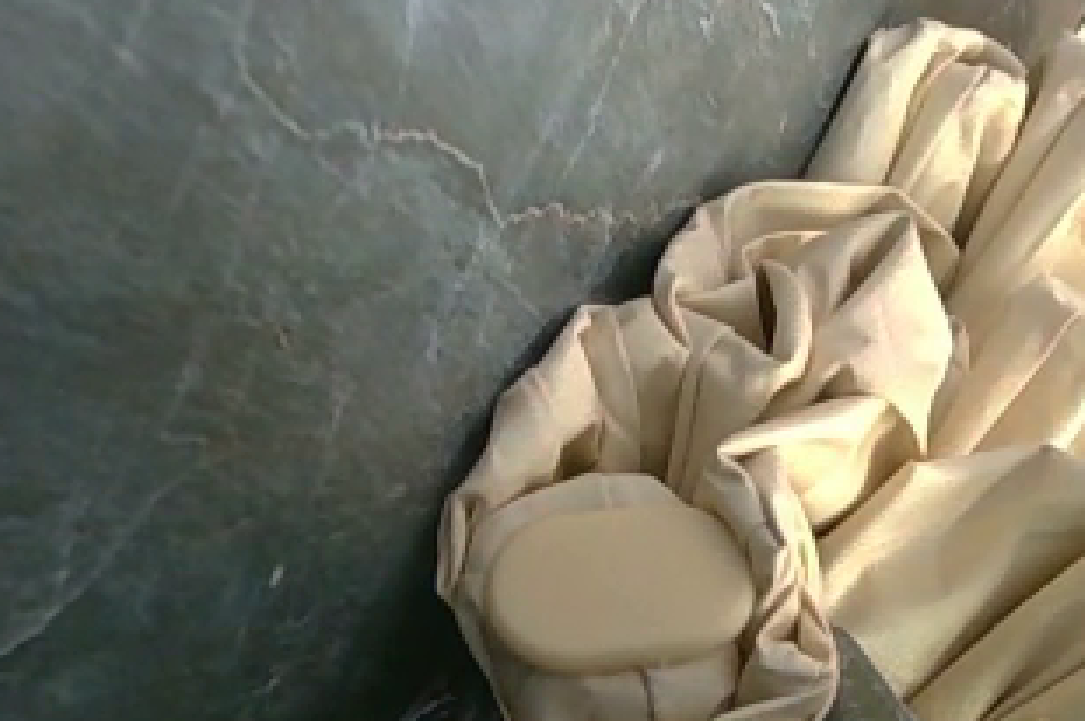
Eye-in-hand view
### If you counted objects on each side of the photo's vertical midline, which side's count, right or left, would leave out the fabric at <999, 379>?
Left

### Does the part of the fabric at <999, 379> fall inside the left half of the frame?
No

